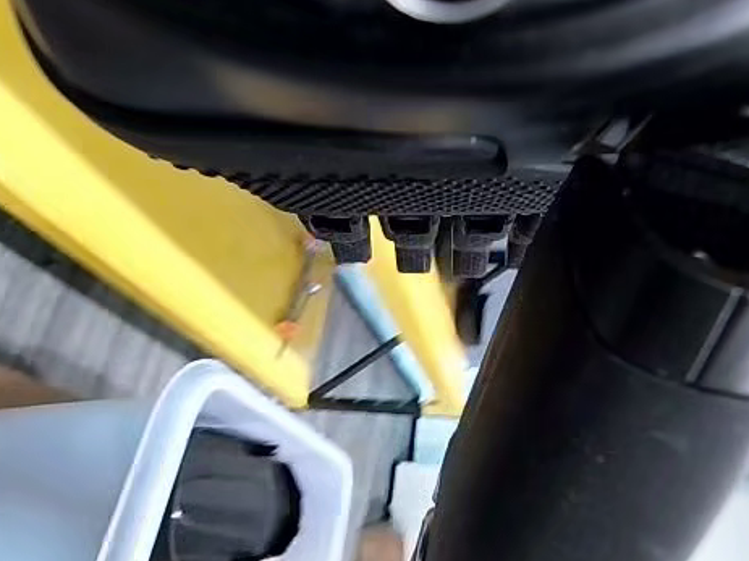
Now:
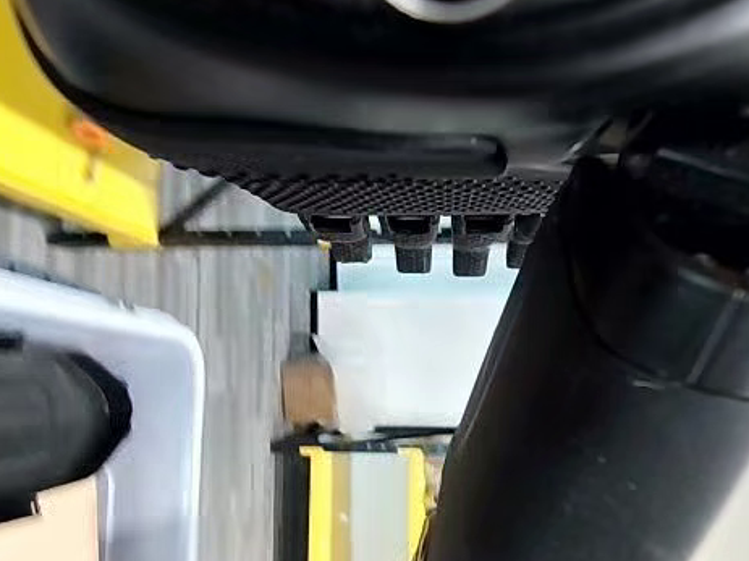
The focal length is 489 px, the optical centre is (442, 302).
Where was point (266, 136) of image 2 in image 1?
on the gripper
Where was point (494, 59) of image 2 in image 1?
on the gripper
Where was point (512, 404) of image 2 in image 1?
on the gripper
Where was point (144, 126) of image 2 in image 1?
on the gripper
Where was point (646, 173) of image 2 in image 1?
on the gripper
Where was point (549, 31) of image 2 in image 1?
on the gripper
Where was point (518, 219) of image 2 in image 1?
on the gripper
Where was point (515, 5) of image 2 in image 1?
on the gripper
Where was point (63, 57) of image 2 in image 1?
on the gripper
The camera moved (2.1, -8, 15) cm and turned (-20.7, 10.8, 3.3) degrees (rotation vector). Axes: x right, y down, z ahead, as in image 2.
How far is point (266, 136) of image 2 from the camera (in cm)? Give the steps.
Match in image 1: it moves with the camera, so can't triangulate
Depth by eye ≈ 6.0 cm
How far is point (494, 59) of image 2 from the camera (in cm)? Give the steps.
Match in image 1: it moves with the camera, so can't triangulate
Depth by eye ≈ 4.9 cm
